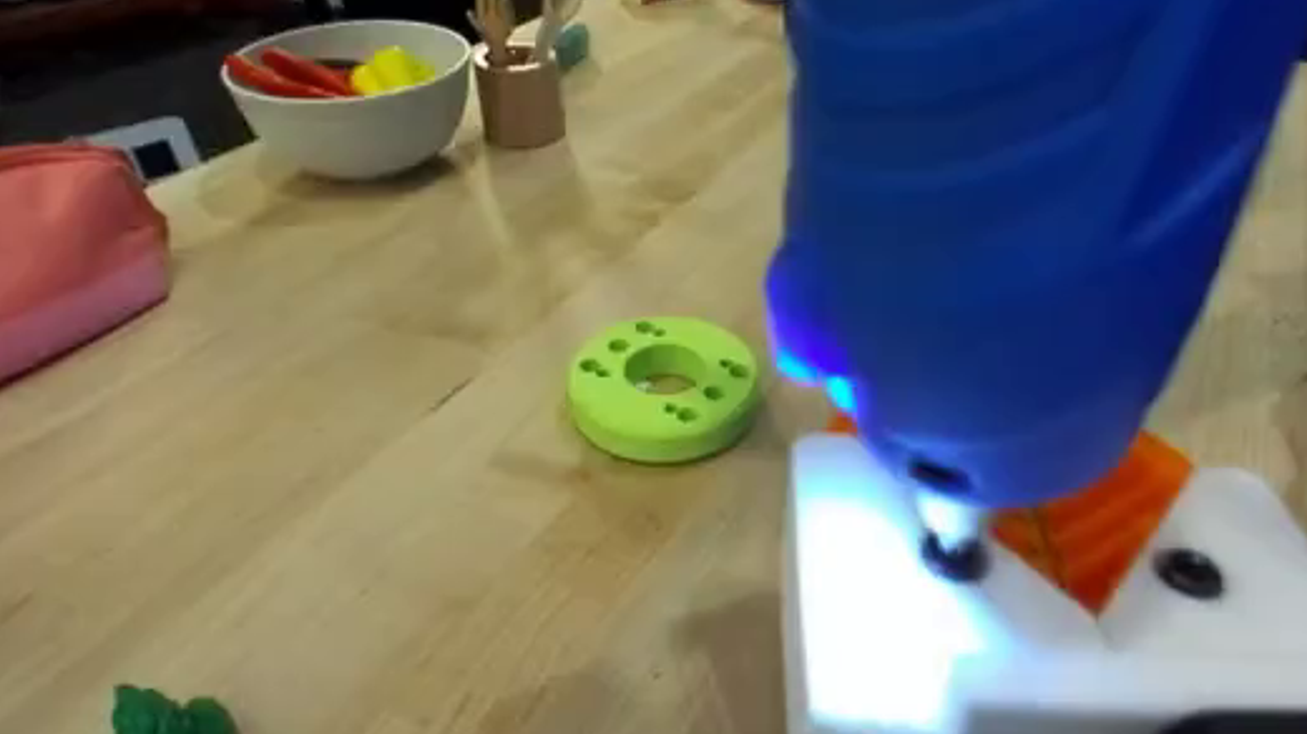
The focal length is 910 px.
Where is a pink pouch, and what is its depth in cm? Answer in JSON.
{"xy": [43, 255], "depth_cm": 44.2}
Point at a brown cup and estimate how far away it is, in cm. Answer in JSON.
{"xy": [524, 96], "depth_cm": 63.7}
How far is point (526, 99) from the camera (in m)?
0.638
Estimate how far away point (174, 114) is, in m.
2.854
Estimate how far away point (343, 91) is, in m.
0.607
